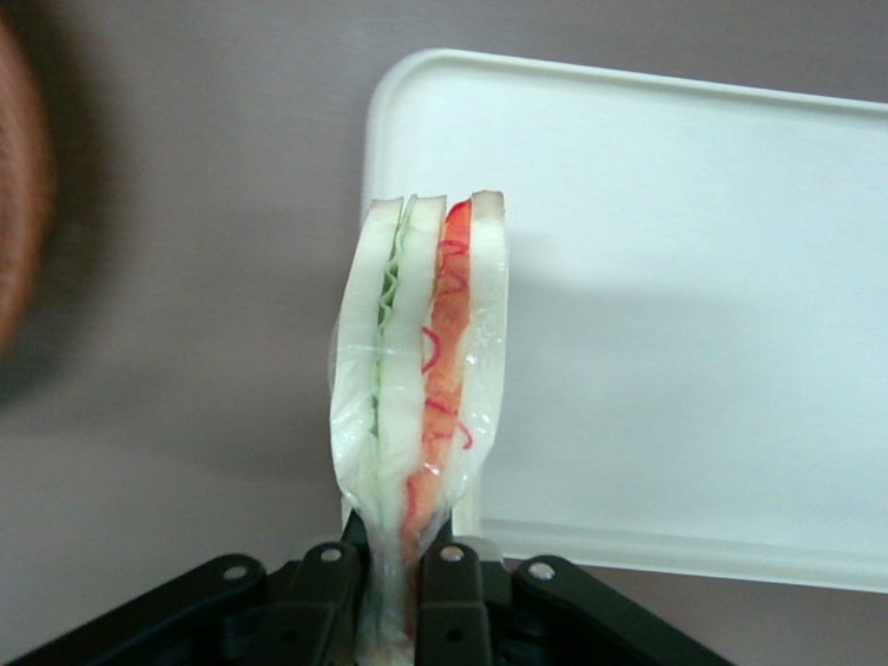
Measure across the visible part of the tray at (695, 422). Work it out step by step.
Real span ≈ 27.7 cm
Edge pixels: (608, 564), (653, 77)
Span in pixels = √((653 − 608)² + (564 − 77)²) = 489 px
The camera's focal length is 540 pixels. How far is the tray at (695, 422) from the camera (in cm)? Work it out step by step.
Depth = focal length × real span / span in pixels = 540 × 27.7 / 489 = 30.6 cm
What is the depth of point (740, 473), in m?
0.315
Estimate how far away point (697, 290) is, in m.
0.282
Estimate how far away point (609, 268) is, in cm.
28.0
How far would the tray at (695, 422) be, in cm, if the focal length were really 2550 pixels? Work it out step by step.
Depth = focal length × real span / span in pixels = 2550 × 27.7 / 489 = 144.4 cm
